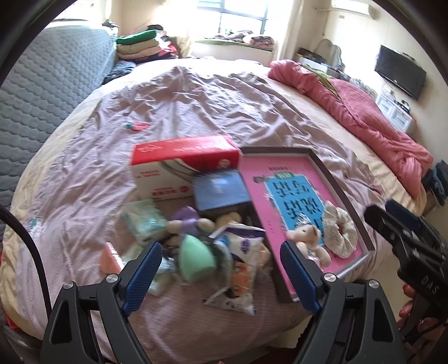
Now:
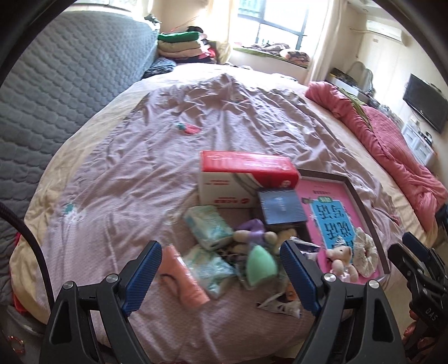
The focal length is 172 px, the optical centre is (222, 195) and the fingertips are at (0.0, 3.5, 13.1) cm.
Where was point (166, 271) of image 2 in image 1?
[106, 270]
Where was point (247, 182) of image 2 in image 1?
[179, 169]
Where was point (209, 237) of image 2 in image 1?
[140, 232]
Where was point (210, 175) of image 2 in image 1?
[139, 168]
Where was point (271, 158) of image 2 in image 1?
[208, 139]
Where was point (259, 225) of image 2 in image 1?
[191, 212]
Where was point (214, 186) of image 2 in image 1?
[146, 178]
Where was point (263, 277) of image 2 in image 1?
[194, 270]
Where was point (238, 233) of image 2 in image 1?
[170, 223]
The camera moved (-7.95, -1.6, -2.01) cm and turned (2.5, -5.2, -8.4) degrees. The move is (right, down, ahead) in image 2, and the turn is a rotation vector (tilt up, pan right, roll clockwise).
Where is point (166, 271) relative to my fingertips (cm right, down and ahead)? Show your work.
In image 1: (106, 270)
Lens distortion: too large to triangulate
Depth by eye ≈ 21.3 cm
Right of the camera ≈ -7.7 cm
Down from the camera ≈ 10.4 cm
From the fingertips = (right, down, depth) - fingertips = (-7.7, 10.4, 21.3) - (0.0, 3.5, 13.1) = (-7.7, 6.9, 8.2) cm
Would closing now pinch that exact spot? no
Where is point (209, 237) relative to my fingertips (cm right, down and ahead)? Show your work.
In image 1: (140, 232)
Lens distortion: too large to triangulate
Depth by eye ≈ 24.1 cm
Right of the camera = (x - centre x) × depth / focal length = (209 - 222) × 24.1 / 172 = -1.8 cm
Down from the camera = (y - centre y) × depth / focal length = (237 - 195) × 24.1 / 172 = 5.9 cm
From the fingertips = (right, down, depth) - fingertips = (-1.8, 5.9, 24.1) - (0.0, 3.5, 13.1) = (-1.8, 2.4, 11.0) cm
Would closing now pinch that exact spot? no
